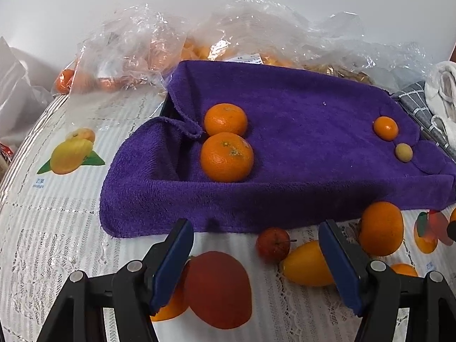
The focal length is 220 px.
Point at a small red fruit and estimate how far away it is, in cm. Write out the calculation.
Position in the image: (273, 244)
Opposite edges: (255, 242), (290, 249)
Apparent span = sqrt((290 - 255)^2 + (249 - 242)^2) = 36 px
Actual span: about 2.2 cm
Distance from the camera = focal length * actual span / apparent span = 220 * 2.2 / 36 = 13.4 cm
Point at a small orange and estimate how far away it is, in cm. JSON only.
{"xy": [386, 128], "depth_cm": 25.0}
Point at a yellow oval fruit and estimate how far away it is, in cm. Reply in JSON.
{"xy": [308, 263], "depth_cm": 11.8}
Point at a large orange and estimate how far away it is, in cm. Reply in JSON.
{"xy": [381, 228], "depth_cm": 13.0}
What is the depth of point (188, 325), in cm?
9.8
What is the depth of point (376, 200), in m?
0.16
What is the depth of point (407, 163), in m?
0.24
